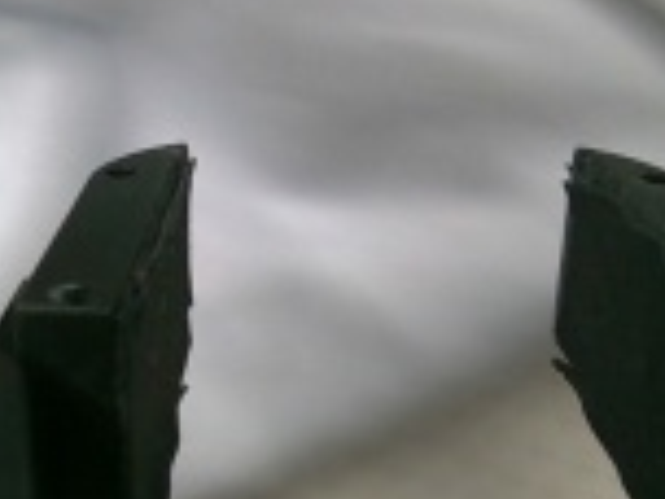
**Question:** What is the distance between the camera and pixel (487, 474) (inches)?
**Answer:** 6.7

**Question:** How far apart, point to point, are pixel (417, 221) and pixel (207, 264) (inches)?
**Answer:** 1.7

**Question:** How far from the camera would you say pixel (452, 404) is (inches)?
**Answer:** 7.0

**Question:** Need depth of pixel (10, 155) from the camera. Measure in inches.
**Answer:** 7.6

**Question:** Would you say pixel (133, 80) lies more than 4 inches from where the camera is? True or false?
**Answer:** True.

